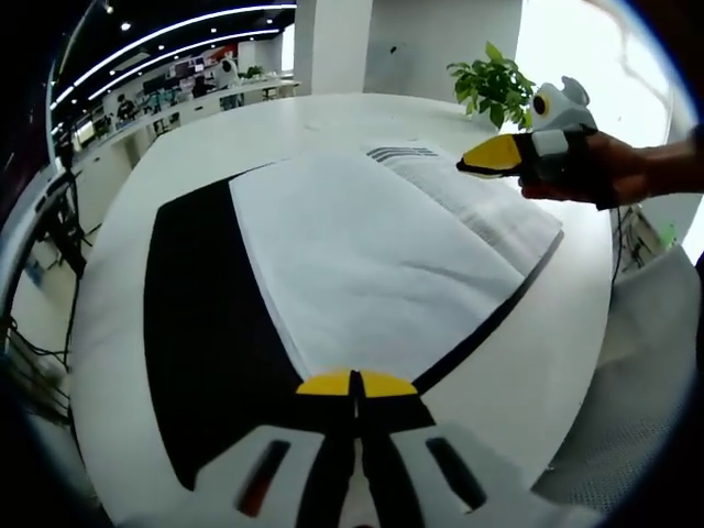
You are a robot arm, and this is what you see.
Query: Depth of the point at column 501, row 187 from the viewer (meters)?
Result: Maybe 0.280 meters.
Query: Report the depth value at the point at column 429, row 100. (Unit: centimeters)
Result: Maybe 102.6 centimeters.
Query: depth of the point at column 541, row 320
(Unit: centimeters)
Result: About 14.7 centimeters from the camera.
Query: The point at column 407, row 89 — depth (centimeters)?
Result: Close to 236.5 centimeters.
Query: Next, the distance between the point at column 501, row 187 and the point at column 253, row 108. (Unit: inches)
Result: Around 32.5 inches, point to point.
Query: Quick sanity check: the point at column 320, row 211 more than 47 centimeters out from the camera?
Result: No
